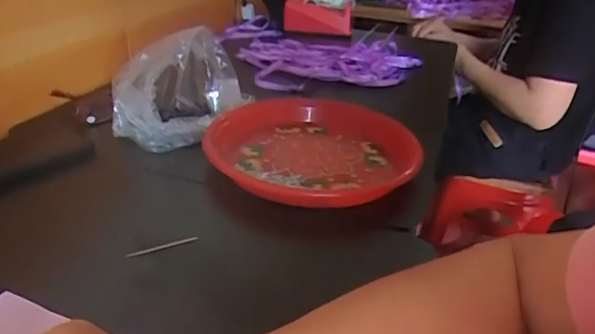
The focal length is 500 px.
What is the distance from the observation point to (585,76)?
100.2 centimetres

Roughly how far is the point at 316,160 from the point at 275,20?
569 millimetres

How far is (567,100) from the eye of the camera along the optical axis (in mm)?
997

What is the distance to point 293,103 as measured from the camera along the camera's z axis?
65.1cm

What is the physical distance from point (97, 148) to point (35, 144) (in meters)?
0.082

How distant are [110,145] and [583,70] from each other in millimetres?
939

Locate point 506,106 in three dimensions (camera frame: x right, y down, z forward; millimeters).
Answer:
(493, -143, 1168)

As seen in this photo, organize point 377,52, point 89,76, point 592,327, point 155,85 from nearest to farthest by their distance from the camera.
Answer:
point 592,327 < point 155,85 < point 89,76 < point 377,52

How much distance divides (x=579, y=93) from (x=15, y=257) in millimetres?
1039

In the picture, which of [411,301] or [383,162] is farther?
[383,162]

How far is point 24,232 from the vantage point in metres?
0.564

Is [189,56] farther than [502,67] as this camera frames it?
No

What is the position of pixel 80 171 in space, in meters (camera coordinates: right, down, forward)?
(-0.241, 0.005, 0.550)

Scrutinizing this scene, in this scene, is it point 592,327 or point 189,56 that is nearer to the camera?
point 592,327

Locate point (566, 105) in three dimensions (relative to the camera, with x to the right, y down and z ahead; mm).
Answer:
(547, -125, 1006)

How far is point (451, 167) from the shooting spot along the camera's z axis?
114.0 centimetres

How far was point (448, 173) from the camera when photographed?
115.2 centimetres

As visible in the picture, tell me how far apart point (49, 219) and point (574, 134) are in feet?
3.451

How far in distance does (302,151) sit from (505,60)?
2.434ft

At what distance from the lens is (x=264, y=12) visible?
1048 millimetres

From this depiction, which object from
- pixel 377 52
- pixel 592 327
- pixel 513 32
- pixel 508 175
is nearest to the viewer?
pixel 592 327

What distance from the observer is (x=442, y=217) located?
1239mm

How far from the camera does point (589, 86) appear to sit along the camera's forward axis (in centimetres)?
102.8
